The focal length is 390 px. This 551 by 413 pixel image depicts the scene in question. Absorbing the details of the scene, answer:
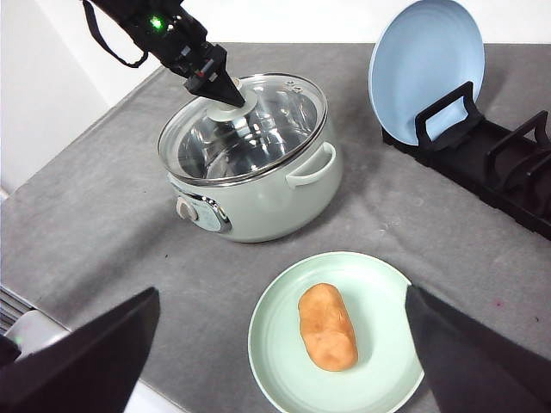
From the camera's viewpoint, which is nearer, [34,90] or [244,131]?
[244,131]

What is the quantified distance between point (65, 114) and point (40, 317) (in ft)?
3.852

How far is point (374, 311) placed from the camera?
45.0cm

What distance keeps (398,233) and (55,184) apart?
0.707m

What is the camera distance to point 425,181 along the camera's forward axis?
1.845 feet

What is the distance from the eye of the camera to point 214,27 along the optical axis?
106.2 centimetres

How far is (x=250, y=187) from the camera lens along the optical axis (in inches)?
18.39

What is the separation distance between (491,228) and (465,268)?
2.70 inches

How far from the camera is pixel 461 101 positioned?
58.3cm

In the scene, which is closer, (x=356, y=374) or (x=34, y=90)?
(x=356, y=374)

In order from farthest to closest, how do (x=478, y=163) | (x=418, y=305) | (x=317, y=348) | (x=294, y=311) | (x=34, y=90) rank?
(x=34, y=90) > (x=478, y=163) > (x=294, y=311) > (x=317, y=348) > (x=418, y=305)

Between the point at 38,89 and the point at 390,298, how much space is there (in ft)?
4.917

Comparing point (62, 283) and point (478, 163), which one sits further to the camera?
point (62, 283)

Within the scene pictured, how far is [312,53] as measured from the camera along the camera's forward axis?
35.48 inches

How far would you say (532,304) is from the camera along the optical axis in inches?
16.34

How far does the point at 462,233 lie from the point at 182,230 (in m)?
0.413

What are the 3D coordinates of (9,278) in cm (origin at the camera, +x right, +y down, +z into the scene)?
(-46.9, 12.5, 66.8)

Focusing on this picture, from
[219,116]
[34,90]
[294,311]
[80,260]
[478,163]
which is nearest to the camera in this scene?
[294,311]

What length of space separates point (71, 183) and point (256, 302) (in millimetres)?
533

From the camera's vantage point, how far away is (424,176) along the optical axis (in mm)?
569

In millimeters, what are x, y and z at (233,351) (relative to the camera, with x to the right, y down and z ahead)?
(-59, 176, 471)

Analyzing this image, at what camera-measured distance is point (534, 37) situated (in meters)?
0.702

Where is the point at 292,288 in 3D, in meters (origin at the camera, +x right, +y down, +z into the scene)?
(0.012, 0.105, 0.492)
